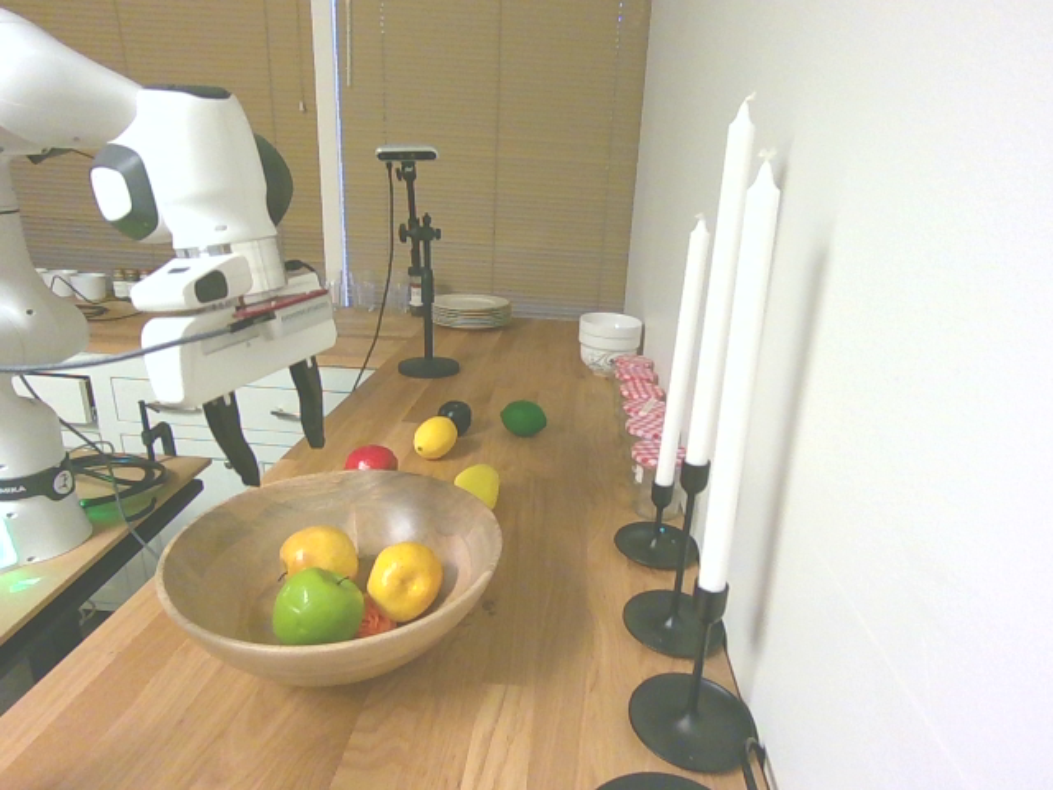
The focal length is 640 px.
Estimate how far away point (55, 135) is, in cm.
67.7
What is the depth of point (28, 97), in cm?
64.5
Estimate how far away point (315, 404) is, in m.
0.671
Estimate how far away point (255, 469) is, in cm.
60.3
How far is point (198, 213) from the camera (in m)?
0.532
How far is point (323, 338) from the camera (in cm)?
66.8
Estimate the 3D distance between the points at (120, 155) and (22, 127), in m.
0.231
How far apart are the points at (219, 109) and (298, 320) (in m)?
0.197
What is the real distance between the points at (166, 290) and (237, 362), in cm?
8.8
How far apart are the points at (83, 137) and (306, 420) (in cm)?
39.1
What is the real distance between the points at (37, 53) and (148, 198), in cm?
26.0
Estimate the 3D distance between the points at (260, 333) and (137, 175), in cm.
16.1
